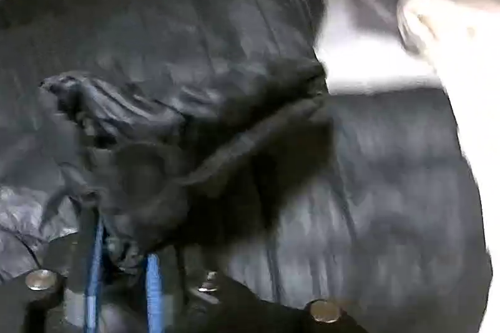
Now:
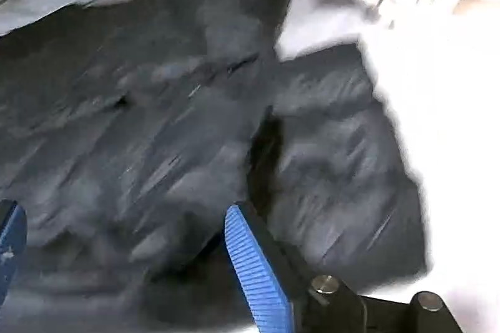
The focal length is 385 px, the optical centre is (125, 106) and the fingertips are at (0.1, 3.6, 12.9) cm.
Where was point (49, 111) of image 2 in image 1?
[39, 103]
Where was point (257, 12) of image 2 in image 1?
[297, 24]
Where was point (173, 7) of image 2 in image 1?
[201, 2]
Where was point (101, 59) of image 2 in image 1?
[108, 47]
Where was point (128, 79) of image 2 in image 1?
[143, 75]
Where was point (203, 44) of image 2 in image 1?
[237, 50]
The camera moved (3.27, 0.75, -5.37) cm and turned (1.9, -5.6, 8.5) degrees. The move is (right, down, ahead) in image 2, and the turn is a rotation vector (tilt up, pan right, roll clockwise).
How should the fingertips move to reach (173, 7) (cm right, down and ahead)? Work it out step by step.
Same point in image 1: (201, 2)
Lens distortion: small
With the camera's turn undone = (201, 2) rotated by (-1.9, 5.6, -8.5) degrees = (224, 0)
Disparity in x = 224 - 173 = 51 px
Pixels from centre = 224 - 125 = 99 px
Depth = (focal length × move right - pixels from centre × move ahead) / disparity = (385 × 3.27 - 99 × (-5.37)) / 51 = (1258.95 - (-531.63)) / 51 = 1790.58 / 51 = 35.1 cm
Right of the camera ≈ 4.5 cm
Down from the camera ≈ -9.4 cm
From the fingertips = (right, down, depth) - fingertips = (4.5, -9.4, 35.1) - (0.1, 3.6, 12.9) = (4.4, -13.0, 22.2) cm
Would the fingertips close on that exact spot? no
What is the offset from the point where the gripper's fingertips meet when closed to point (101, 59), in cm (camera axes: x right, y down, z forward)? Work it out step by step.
Same point in image 1: (108, 47)
Lens distortion: small
With the camera's turn undone = (108, 47) rotated by (-1.9, 5.6, -8.5) degrees = (138, 60)
Disparity in x = 138 - 101 = 37 px
Pixels from centre = 138 - 125 = 13 px
Depth = (focal length × move right - pixels from centre × move ahead) / disparity = (385 × 3.27 - 13 × (-5.37)) / 37 = (1258.95 - (-69.81)) / 37 = 1328.76 / 37 = 35.9 cm
Right of the camera = (x - centre x) × depth / focal length = (101 - 125) × 35.9 / 385 = -2.2 cm
Down from the camera = (y - centre y) × depth / focal length = (59 - 106) × 35.9 / 385 = -4.4 cm
From the fingertips = (right, down, depth) - fingertips = (-2.2, -4.4, 35.9) - (0.1, 3.6, 12.9) = (-2.3, -8.0, 23.0) cm
Would the fingertips close on that exact spot? no
